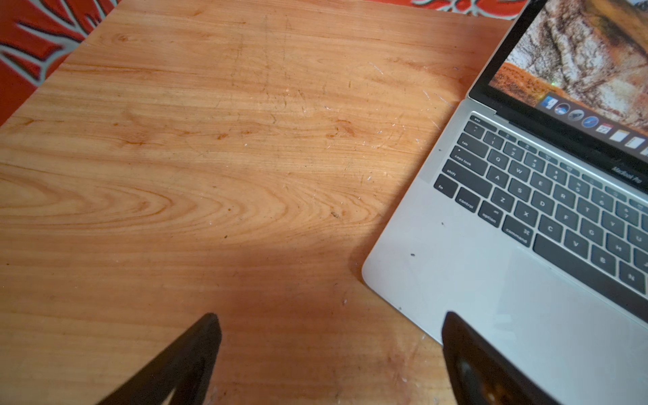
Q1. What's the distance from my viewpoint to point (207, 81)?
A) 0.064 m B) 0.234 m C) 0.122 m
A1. B) 0.234 m

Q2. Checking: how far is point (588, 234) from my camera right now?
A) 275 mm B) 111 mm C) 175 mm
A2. C) 175 mm

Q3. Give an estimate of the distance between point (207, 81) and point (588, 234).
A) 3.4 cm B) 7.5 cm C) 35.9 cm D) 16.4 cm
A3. C) 35.9 cm

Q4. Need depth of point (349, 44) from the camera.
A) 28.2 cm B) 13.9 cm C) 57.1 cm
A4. A) 28.2 cm

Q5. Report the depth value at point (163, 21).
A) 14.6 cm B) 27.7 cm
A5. B) 27.7 cm

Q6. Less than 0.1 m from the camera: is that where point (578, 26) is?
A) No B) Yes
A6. A) No

